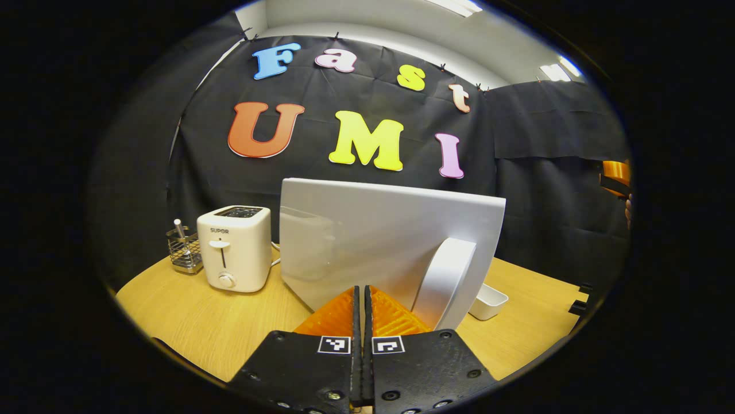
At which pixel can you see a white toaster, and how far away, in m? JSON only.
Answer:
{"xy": [234, 247], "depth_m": 0.264}

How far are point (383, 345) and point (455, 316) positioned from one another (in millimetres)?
94

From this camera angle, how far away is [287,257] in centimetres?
29.9

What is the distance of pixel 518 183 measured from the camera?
2.745 feet

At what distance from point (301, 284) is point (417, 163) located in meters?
0.81

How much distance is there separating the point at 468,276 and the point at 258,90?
101.0cm

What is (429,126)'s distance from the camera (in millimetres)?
881

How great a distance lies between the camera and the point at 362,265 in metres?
0.17

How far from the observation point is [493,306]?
0.766 ft

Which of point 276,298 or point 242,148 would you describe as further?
point 242,148

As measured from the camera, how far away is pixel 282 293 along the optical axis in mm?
315

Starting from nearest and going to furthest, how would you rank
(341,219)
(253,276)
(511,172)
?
(341,219) → (253,276) → (511,172)

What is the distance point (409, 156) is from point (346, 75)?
0.60 meters

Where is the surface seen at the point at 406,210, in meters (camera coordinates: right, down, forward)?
(0.034, 0.000, 0.147)

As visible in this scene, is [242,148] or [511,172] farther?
[511,172]

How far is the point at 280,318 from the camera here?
234 millimetres

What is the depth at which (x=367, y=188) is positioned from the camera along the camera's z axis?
0.566ft

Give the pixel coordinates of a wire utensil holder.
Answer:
(184, 252)

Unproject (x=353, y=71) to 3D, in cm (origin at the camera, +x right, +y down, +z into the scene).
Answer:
(-6.2, -83.9, 71.0)
